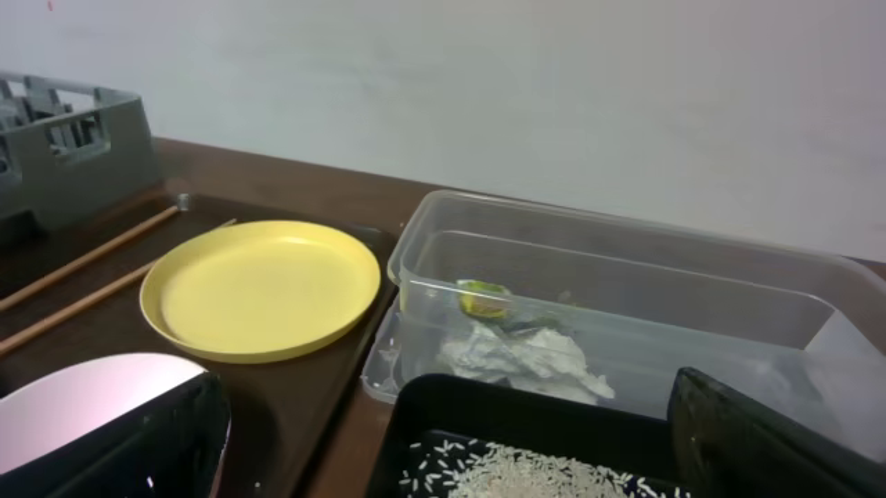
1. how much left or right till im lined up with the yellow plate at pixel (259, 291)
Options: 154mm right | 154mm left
154mm left
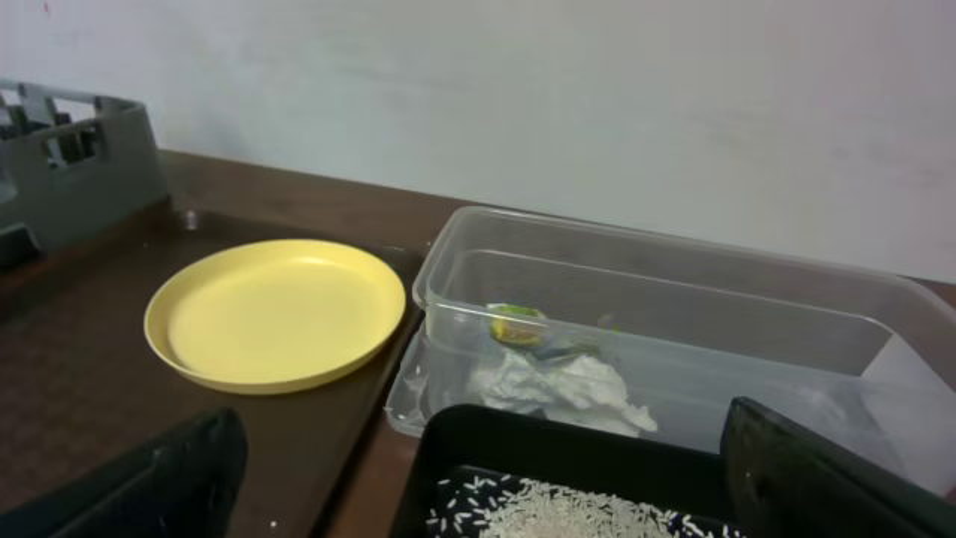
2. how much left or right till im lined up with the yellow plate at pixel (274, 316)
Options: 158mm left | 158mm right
158mm left
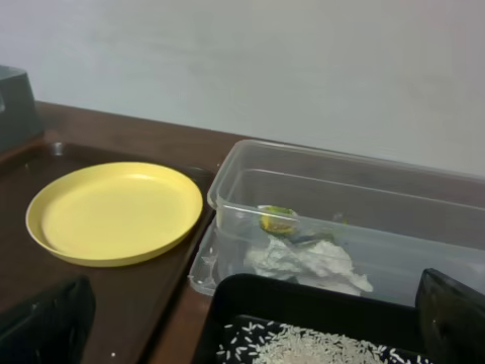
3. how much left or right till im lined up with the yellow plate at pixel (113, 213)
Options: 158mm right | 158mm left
158mm left
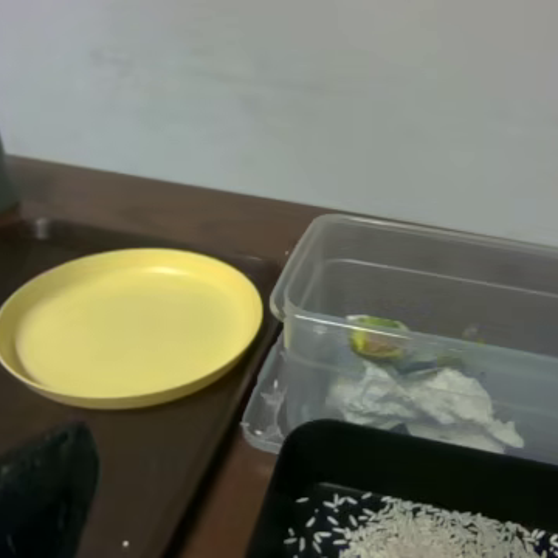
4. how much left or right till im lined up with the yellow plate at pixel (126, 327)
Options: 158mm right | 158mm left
158mm left
